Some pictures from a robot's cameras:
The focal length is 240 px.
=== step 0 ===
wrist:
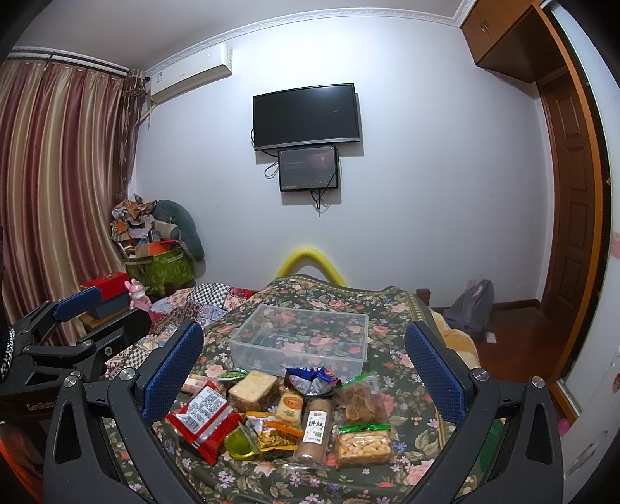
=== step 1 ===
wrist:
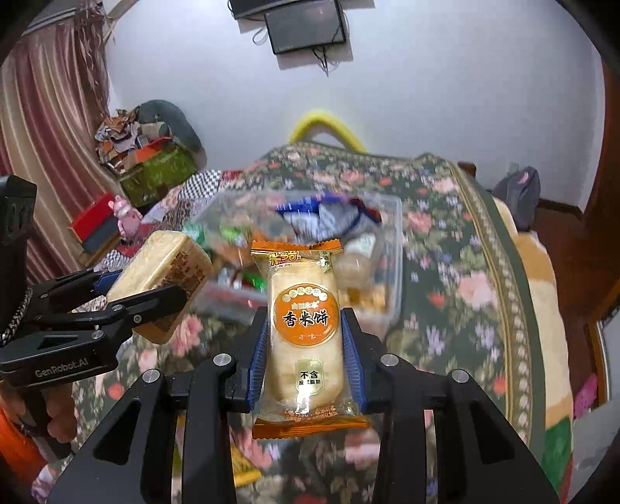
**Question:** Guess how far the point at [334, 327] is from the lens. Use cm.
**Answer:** 10 cm.

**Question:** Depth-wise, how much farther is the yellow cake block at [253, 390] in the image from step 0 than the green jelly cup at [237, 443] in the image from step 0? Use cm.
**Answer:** 11 cm.

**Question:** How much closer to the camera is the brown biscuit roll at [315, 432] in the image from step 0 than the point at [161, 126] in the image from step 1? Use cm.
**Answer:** 98 cm.

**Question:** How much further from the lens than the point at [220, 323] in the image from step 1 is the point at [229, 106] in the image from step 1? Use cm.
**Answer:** 100 cm.

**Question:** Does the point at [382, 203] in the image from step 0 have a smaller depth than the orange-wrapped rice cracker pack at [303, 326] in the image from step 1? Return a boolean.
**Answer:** False

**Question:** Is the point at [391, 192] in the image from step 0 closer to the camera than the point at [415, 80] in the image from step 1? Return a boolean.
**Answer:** False

